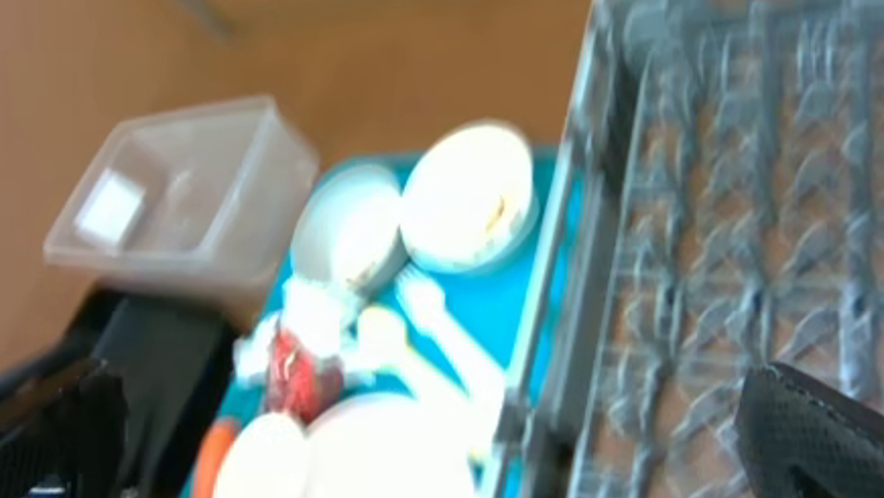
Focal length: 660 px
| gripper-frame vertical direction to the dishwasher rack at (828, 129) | down |
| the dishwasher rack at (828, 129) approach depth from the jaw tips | 0.33m |
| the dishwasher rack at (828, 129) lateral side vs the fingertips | right |
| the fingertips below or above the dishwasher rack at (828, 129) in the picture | below |
